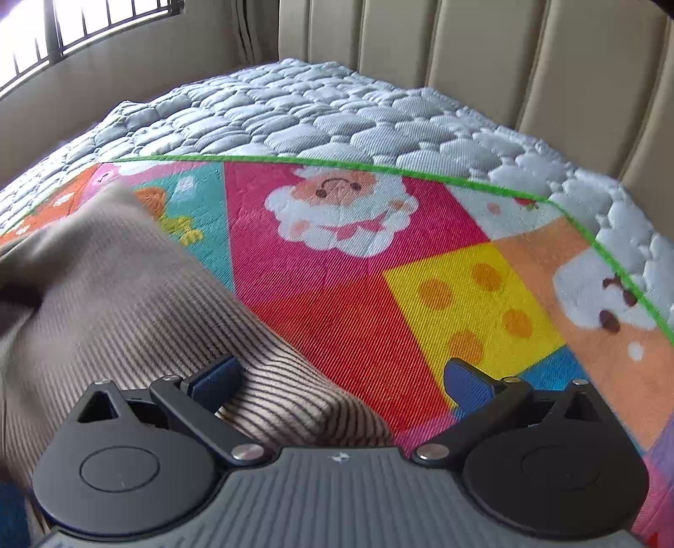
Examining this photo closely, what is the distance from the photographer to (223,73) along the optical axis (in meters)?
1.11

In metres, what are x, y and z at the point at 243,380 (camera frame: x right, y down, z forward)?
(-0.040, 0.039, 0.121)

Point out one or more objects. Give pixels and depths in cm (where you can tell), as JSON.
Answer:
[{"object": "barred window", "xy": [63, 25]}, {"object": "mat", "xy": [442, 287], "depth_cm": 19.6}, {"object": "beige padded headboard", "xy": [484, 55], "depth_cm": 35.8}, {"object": "grey quilted mattress", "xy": [319, 114], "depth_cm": 38.6}]

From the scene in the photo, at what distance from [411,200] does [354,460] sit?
8.97 inches

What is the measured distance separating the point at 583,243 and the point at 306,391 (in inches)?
10.46

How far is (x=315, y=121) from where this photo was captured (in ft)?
1.21

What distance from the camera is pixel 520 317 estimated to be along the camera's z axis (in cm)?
18.0

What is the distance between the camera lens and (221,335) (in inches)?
5.35

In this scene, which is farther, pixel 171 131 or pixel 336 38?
pixel 336 38

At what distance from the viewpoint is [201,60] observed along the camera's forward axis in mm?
1136

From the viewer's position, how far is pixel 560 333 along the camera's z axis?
0.560 feet

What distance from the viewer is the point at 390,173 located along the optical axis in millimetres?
276

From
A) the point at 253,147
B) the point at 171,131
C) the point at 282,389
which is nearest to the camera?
the point at 282,389

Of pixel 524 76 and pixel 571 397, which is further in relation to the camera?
pixel 524 76

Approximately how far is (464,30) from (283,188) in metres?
0.42

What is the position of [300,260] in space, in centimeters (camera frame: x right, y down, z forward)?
(-2.7, -1.7, 21.1)

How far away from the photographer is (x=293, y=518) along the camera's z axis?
0.133 feet

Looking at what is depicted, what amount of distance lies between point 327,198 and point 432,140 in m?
0.19
